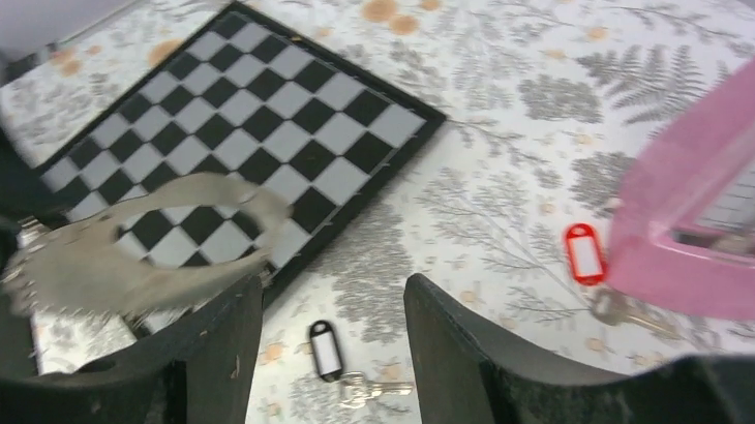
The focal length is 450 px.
Which way should a wrist camera swing, left or right, to re-center its view from the thin metal key at column 359, row 389 to the red tag at column 587, row 267?
=> right
When pixel columns are numbered from the right, which object has the smaller column index, the red tag at column 587, row 267 or the thin metal key at column 359, row 389?
=> the red tag
Starting a slow downward pan at the top of the picture, which would a viewer see before the other: the red tag at column 587, row 267 or the thin metal key at column 359, row 389?
=> the red tag
